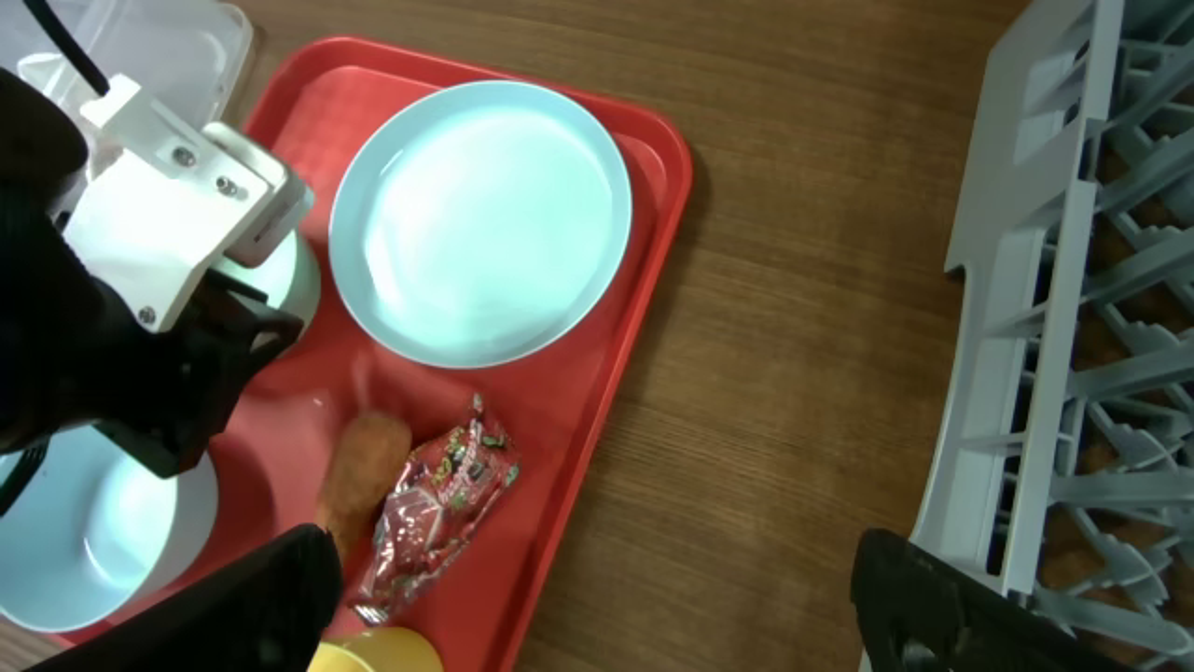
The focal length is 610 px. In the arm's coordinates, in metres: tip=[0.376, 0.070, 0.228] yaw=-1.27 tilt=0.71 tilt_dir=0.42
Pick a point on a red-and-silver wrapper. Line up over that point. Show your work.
Red-and-silver wrapper: pixel (441, 493)
Spot straight below the gripper: (637, 520)
Error right in the image ≈ -0.104 m
Error up in the image ≈ 0.013 m
Image right, in the arm's axes = (cos(yaw), sin(yaw)) = (cos(-1.27), sin(-1.27)) = (0.296, -0.955)
Image up, in the arm's axes = (-sin(yaw), cos(yaw)) = (0.955, 0.296)
Move = error right × image right + error up × image up = -0.104 × (0.296, -0.955) + 0.013 × (0.955, 0.296) = (-0.018, 0.103) m
Goal = tip + move = (0.376, 0.070) + (-0.018, 0.103) = (0.358, 0.173) m
Distance to move = √((-0.018)² + 0.103²) = 0.105 m
Lined up before the move (within 0.02 m)? 0.105 ≥ 0.02, so no
